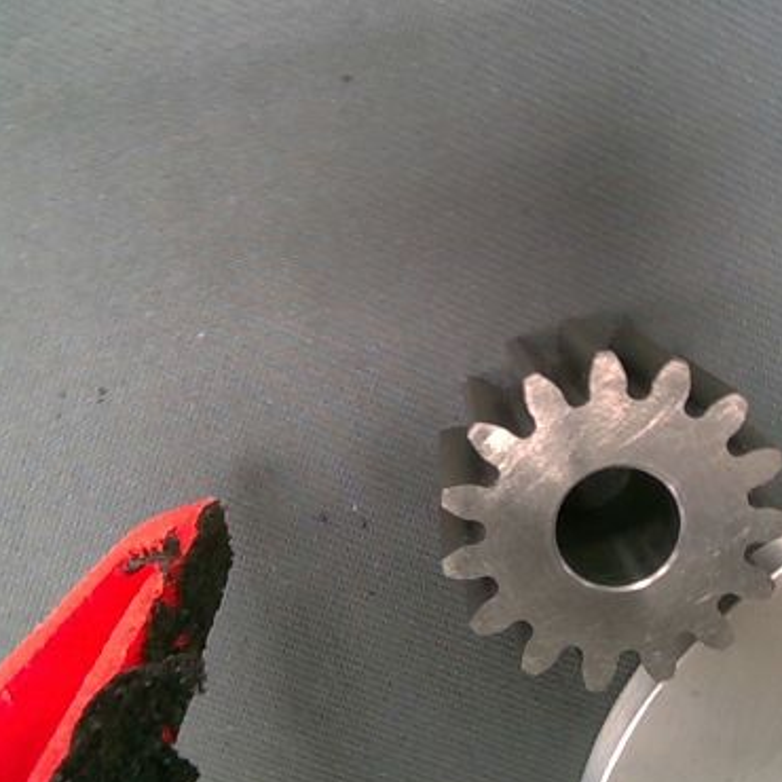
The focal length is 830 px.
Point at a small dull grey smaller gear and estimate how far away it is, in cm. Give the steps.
Position in the image: (620, 563)
Edges: (464, 430), (738, 597)
Size in pixels = sqrt((738 - 464)**2 + (597 - 430)**2) = 321 px
Physical size ~ 3.9 cm
Distance = focal length * physical size / size in pixels = 830 * 3.9 / 321 = 10.1 cm
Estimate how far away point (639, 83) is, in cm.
11.6
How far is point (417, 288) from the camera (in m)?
0.118
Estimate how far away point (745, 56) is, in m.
0.116
